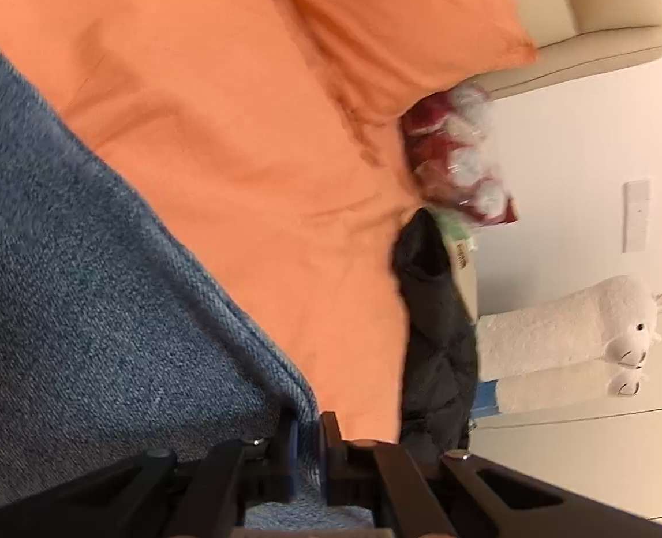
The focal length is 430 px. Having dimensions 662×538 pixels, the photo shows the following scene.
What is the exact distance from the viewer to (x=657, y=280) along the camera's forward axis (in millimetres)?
1208

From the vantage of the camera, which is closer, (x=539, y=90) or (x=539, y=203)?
(x=539, y=90)

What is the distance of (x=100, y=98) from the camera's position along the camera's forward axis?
0.666ft

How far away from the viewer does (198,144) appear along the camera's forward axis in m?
0.268

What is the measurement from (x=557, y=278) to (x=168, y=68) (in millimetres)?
1364

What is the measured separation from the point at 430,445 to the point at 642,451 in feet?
3.662

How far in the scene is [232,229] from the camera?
0.286 metres

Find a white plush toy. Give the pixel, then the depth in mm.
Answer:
(571, 335), 942 mm

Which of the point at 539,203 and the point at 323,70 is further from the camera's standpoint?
the point at 539,203

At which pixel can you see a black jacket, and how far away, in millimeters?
(433,335), 513 millimeters

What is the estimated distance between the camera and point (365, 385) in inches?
16.19

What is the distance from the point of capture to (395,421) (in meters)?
0.469

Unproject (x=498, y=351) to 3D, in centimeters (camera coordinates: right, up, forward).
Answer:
(42.7, -20.0, 102.8)

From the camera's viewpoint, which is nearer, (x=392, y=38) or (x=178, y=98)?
(x=178, y=98)

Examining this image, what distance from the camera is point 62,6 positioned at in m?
0.180

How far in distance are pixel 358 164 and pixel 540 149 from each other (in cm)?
66.2

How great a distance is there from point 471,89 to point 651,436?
54.61 inches

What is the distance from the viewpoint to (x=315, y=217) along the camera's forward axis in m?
0.382

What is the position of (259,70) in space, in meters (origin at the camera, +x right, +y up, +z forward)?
(-0.061, 0.175, 0.347)
